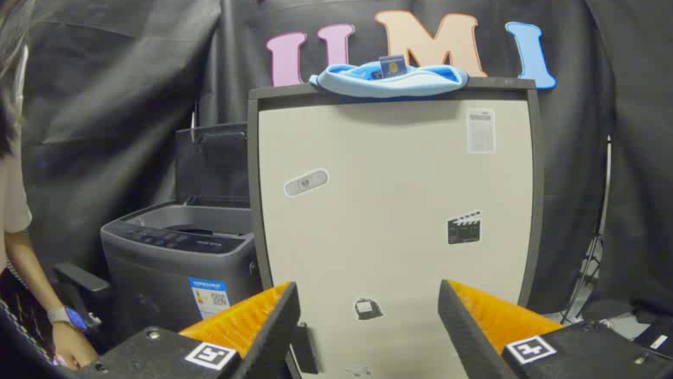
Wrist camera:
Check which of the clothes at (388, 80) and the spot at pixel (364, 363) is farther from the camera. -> The spot at pixel (364, 363).
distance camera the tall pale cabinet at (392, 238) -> 30.8 centimeters.
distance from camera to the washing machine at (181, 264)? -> 33.2 centimeters.
